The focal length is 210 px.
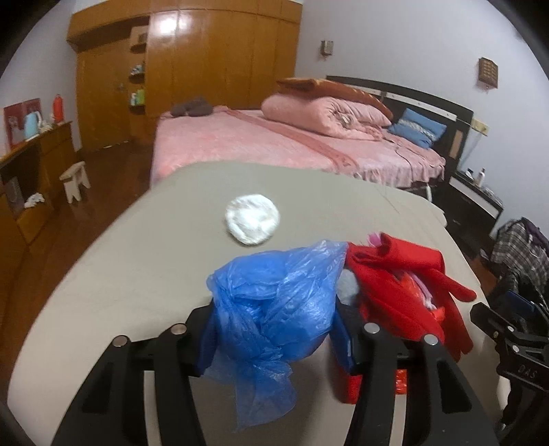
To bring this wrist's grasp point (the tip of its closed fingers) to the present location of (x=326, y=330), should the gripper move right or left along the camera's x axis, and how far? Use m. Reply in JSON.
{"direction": "right", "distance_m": 0.025}

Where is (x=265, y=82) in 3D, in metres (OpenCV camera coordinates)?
(-0.138, -2.327, 2.619)

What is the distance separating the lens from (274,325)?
0.09 m

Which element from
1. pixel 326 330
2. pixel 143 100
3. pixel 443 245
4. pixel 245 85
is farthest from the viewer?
pixel 245 85

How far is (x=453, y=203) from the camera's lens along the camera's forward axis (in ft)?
3.57

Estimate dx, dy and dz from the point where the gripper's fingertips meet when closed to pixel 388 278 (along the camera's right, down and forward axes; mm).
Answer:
(82, -3, 3)

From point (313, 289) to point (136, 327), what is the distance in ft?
0.48

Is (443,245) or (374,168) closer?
(443,245)

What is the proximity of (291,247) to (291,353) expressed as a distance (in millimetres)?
148

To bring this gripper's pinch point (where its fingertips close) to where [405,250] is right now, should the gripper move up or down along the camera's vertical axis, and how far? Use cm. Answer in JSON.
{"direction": "up", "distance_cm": 2.1}

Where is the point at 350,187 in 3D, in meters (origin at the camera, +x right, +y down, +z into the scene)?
(0.141, -0.086, 0.367)

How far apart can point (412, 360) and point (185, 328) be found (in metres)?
0.09

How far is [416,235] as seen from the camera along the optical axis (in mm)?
278

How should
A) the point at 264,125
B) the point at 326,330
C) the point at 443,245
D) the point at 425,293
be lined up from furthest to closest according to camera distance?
the point at 264,125 > the point at 443,245 > the point at 425,293 > the point at 326,330

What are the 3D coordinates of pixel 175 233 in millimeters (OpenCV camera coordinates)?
(-116, 0, 230)

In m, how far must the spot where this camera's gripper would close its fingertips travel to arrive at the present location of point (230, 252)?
0.10

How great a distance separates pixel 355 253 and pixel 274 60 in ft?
11.50

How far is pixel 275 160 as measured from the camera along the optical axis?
0.64m

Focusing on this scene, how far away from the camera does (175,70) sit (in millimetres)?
1921

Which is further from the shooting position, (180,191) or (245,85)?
(245,85)

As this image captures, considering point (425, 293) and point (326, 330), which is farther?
point (425, 293)

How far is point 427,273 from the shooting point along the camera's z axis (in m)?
0.15

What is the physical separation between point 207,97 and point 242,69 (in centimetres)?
66.9

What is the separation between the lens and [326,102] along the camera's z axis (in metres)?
0.90

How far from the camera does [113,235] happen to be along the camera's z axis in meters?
0.21

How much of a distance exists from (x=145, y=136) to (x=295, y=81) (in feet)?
8.05

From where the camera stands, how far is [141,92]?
6.367ft
